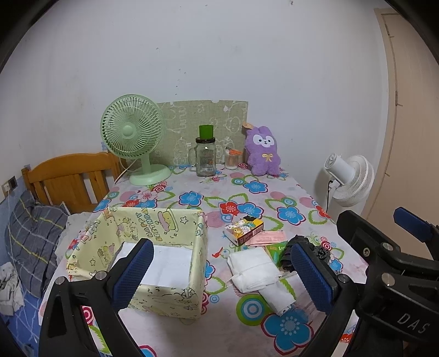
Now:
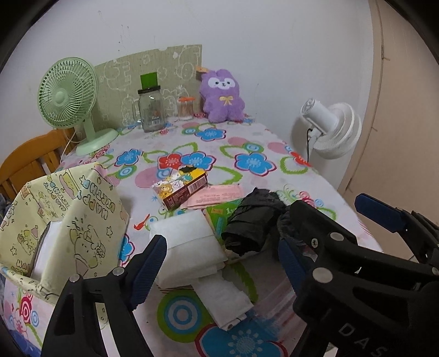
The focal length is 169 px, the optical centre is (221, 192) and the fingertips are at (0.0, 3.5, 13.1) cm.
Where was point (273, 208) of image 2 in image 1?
[308, 247]
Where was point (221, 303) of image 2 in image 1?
[278, 299]
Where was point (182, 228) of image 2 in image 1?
[255, 257]
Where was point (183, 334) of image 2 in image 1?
[253, 320]
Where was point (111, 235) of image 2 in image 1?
[204, 260]
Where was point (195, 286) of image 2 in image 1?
[261, 291]
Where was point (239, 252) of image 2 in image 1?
[290, 270]
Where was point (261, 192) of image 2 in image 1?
[299, 238]
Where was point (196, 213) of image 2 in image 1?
[260, 249]
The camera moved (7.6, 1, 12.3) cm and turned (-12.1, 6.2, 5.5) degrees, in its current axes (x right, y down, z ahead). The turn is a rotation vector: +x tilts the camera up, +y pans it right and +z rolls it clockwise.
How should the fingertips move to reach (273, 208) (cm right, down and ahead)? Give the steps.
In image 1: (308, 247)
Lens distortion: too large to triangulate
Depth ≈ 16.0 cm
Right of the camera ≈ 5.1 cm
Down from the camera ≈ 1.6 cm
Offset = (right, down, depth) − fingertips = (5.1, 1.6, 16.0) − (0.0, 3.5, 13.1) = (5.1, -1.9, 2.9) cm
Between the fingers? no
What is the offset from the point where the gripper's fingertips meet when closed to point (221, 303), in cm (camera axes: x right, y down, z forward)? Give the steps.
In image 1: (278, 299)
Lens distortion: too large to triangulate
Depth ≈ 12.5 cm
Right of the camera ≈ 0.0 cm
Down from the camera ≈ 9.7 cm
Offset = (right, down, depth) − fingertips = (0.0, 9.7, 12.5) − (0.0, 3.5, 13.1) = (0.0, 6.2, -0.6) cm
Between the fingers? no
